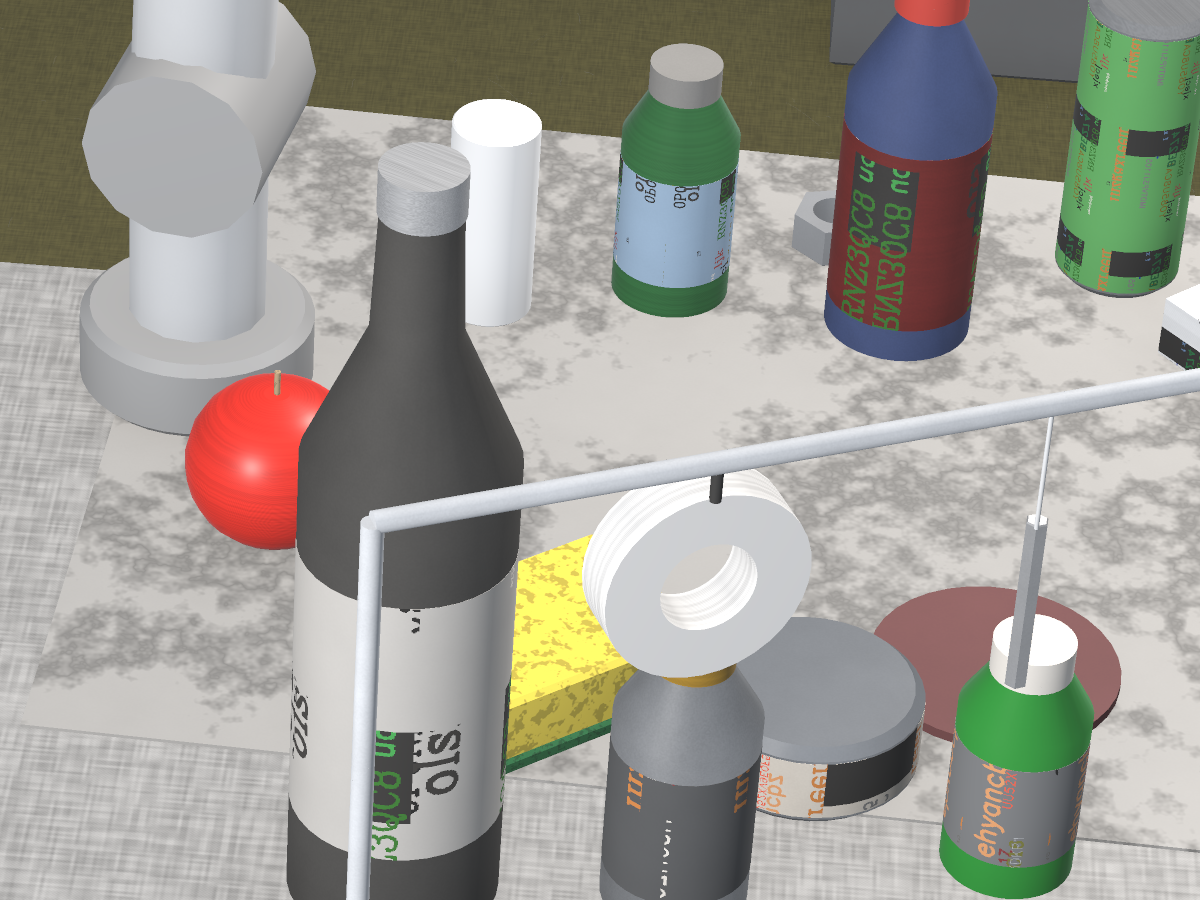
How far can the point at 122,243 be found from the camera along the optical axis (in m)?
3.223

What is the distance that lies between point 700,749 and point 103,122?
1.248ft

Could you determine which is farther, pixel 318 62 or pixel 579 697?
pixel 318 62

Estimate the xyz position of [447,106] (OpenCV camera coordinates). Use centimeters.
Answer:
(-10.4, -23.3, 338.3)

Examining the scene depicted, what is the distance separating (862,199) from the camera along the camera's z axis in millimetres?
2030

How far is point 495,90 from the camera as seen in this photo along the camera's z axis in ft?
11.165

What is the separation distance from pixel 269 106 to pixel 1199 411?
41.1cm

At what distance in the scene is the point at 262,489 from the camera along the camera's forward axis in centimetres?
189.4

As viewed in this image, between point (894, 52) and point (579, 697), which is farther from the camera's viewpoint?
point (894, 52)

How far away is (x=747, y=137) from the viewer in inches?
132.79

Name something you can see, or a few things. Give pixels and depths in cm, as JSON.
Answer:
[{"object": "cylinder", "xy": [499, 207], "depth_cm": 203.3}]

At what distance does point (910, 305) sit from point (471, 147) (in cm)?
19.3

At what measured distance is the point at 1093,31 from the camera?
80.77 inches

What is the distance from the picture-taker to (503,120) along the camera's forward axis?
2.031 meters

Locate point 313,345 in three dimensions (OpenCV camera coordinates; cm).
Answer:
(-11.6, -4.2, 201.5)

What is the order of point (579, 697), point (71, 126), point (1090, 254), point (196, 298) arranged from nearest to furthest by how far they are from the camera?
point (579, 697), point (196, 298), point (1090, 254), point (71, 126)

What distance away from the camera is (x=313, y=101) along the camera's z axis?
3.378 meters

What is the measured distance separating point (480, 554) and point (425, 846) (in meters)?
0.123
